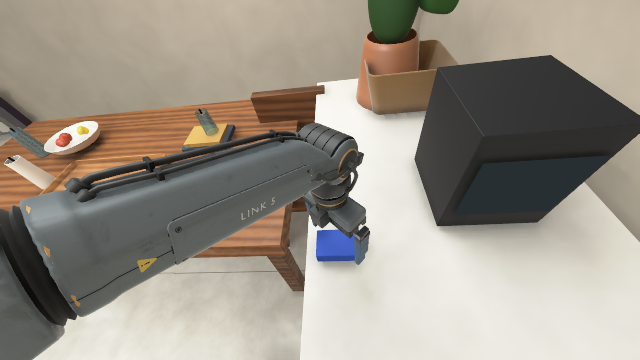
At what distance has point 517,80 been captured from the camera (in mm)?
469

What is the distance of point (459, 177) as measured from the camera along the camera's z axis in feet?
1.54

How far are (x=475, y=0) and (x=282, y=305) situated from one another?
78.07 inches

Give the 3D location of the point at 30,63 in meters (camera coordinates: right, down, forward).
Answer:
(-3.027, -1.218, 2.443)

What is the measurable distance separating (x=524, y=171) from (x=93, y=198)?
0.59m

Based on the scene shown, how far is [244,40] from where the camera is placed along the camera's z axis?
2228 millimetres

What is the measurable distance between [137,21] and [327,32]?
1733mm

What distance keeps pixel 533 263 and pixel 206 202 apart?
683mm

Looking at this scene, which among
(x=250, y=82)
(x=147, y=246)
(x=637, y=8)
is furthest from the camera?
(x=250, y=82)

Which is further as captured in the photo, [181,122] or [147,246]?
[181,122]

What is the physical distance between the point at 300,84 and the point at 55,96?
2886mm

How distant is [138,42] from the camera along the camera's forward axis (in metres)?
2.26

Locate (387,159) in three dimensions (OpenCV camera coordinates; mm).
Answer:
(226, -69, 782)

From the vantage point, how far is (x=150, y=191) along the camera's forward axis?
160mm

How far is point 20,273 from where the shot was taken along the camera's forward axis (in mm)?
114

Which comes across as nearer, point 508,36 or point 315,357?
point 315,357

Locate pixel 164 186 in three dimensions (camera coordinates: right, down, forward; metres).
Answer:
(-0.111, 0.005, 0.166)

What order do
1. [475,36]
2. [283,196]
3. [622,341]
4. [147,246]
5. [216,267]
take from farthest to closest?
[216,267], [475,36], [622,341], [283,196], [147,246]

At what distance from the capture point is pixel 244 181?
20.6 centimetres

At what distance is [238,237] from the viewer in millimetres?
809

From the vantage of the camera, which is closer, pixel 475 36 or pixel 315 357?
pixel 315 357

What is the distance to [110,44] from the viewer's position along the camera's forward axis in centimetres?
228.3

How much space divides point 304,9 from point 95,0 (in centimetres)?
180.2
